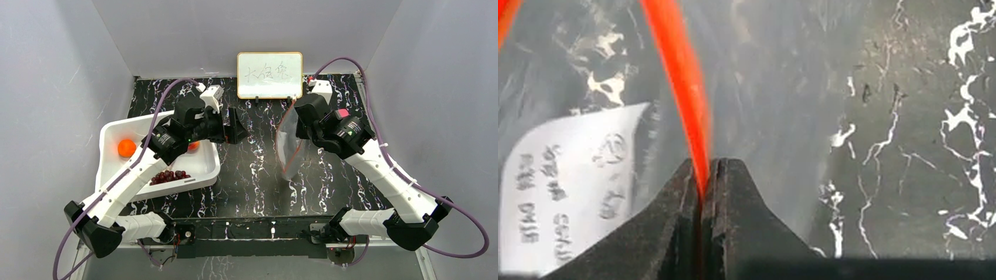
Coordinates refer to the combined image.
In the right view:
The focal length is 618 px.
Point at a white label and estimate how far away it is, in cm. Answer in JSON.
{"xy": [578, 179], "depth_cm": 43.3}
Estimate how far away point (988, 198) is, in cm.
41.3
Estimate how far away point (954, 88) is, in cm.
41.8
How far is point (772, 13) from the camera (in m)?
0.417
